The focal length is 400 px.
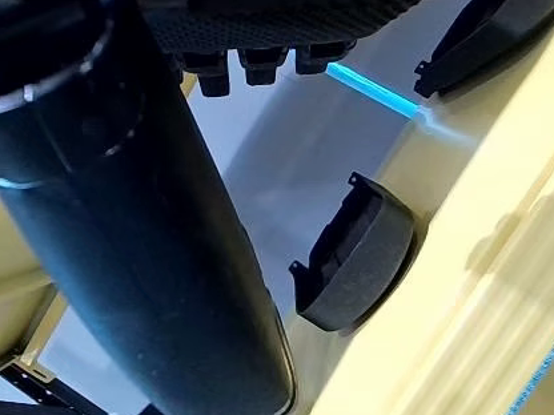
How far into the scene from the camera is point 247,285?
77 millimetres

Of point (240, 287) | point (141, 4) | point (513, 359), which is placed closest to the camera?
point (141, 4)

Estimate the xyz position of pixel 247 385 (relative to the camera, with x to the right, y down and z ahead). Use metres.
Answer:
(-0.007, 0.038, 0.088)

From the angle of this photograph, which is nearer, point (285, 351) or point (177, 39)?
point (177, 39)

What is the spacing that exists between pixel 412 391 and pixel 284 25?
237 millimetres

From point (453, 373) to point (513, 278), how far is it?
0.060m

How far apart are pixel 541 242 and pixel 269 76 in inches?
7.76

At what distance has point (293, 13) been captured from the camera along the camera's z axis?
6.0cm

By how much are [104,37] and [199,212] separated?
29 mm

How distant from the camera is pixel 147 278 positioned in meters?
0.064

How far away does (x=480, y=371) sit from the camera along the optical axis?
0.235 m

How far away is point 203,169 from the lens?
2.52 inches

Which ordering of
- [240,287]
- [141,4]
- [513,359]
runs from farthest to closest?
[513,359]
[240,287]
[141,4]

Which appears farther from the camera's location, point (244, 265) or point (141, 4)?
point (244, 265)

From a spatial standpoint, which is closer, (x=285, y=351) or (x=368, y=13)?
(x=368, y=13)

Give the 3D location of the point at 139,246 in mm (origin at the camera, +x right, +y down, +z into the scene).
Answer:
(-22, 6, 61)

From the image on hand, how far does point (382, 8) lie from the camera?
0.063m

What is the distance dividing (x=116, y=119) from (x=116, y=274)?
2.6 cm

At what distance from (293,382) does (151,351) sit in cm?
4.0

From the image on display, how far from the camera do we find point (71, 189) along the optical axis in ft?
0.172

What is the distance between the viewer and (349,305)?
356mm

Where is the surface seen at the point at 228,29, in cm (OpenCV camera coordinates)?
(-0.8, -2.8, 6.3)

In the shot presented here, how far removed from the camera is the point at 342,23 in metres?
0.066
